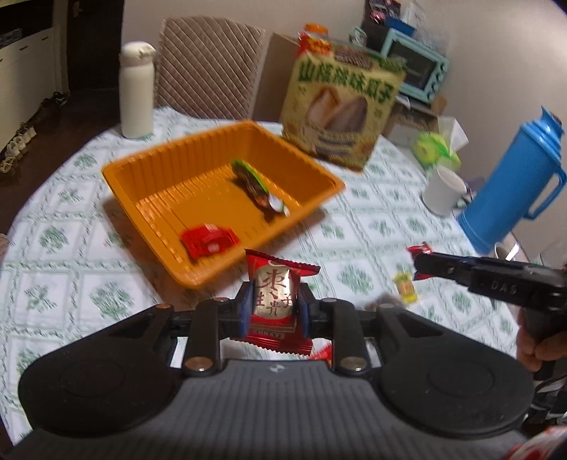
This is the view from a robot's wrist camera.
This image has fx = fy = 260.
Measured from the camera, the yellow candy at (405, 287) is 342 mm away.
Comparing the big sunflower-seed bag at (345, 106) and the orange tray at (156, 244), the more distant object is the big sunflower-seed bag.
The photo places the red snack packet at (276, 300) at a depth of 137 mm.
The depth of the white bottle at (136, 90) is 381 mm.
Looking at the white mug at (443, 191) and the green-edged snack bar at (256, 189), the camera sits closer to the green-edged snack bar.
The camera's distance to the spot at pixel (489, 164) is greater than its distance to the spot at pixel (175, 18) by 164 mm.
